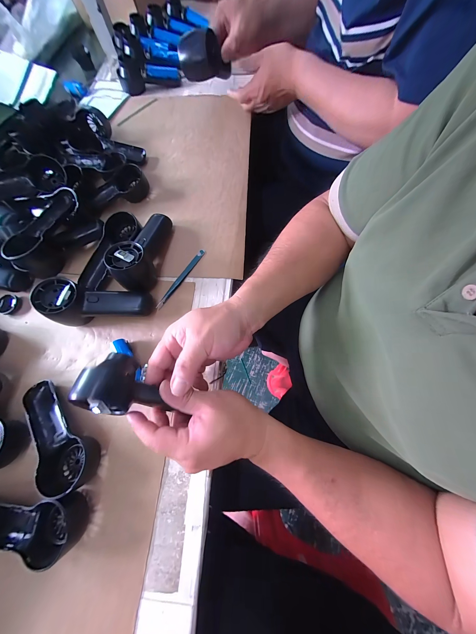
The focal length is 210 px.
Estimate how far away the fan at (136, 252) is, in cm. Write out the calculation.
Edges: (155, 213), (131, 291)
Actual size parallel to the image plane ≈ 13.5 cm
Size in the image = √((155 - 131)² + (291 - 213)²) = 82 px
Depth = focal length × actual size / size in the image = 210 × 13.5 / 82 = 34.6 cm
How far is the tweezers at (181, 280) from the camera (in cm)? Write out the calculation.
Edges: (204, 250), (156, 309)
Actual size parallel to the image plane ≈ 13.0 cm
Size in the image = √((204 - 156)² + (309 - 250)²) = 76 px
Depth = focal length × actual size / size in the image = 210 × 13.0 / 76 = 35.9 cm
